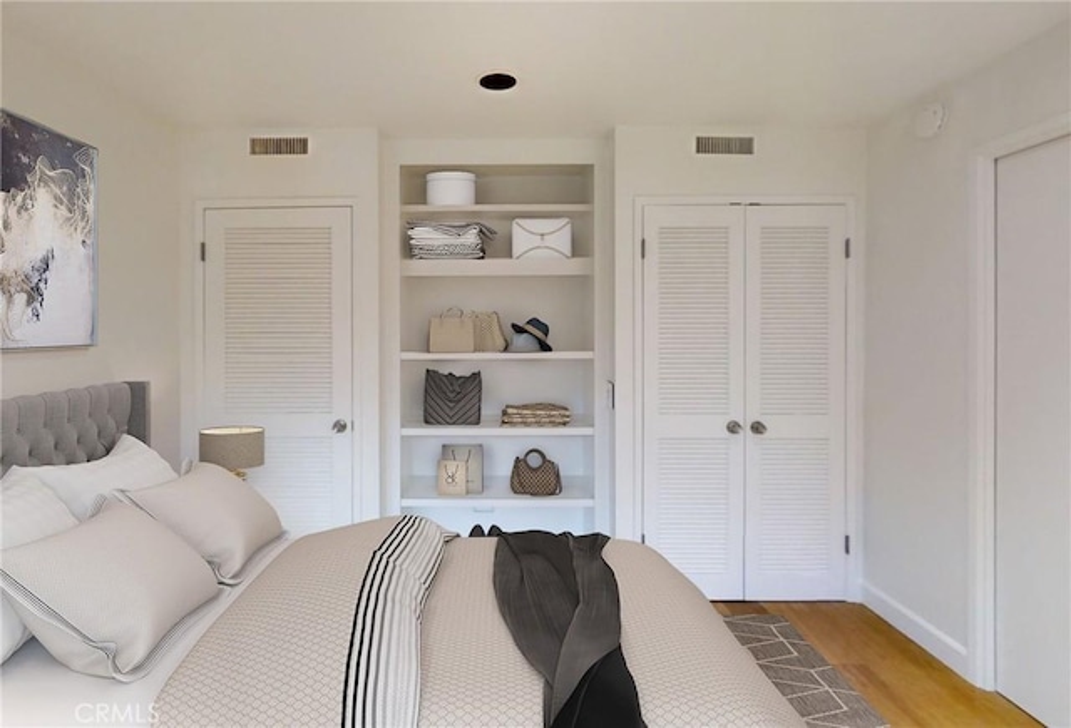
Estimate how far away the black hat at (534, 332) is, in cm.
366.4
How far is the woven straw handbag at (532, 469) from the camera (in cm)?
359.4
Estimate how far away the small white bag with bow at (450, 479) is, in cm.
359.6
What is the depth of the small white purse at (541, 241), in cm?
360.0
